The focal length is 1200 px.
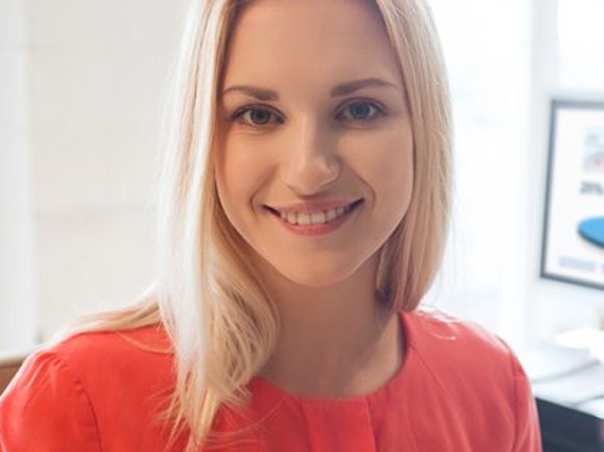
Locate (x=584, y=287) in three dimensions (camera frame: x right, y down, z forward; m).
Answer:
(0.48, 0.10, 2.00)

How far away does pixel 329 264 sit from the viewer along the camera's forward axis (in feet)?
3.17

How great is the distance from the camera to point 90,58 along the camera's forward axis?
87.1 inches

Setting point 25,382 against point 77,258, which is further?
point 77,258

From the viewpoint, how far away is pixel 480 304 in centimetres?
305

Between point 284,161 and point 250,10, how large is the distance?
0.39 feet

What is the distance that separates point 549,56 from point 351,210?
7.15ft

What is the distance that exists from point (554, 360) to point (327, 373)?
947mm

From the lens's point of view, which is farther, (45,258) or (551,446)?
(45,258)

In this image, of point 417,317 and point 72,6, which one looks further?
point 72,6

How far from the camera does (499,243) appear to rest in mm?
3068

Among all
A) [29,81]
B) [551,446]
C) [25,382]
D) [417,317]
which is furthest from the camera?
[29,81]

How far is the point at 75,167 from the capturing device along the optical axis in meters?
2.21

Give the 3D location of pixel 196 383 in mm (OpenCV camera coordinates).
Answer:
(-81, 123, 947)

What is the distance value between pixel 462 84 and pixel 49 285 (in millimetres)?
1225

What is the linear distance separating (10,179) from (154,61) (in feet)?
1.11

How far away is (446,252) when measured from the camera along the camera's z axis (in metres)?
1.11

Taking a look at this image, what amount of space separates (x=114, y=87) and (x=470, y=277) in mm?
1156

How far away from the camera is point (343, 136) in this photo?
38.0 inches

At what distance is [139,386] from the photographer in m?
0.96

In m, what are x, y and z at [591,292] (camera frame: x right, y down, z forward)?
(0.49, 0.11, 1.99)

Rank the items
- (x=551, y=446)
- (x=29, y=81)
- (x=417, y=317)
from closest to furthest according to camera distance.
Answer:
(x=417, y=317) → (x=551, y=446) → (x=29, y=81)

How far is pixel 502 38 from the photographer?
3022 millimetres
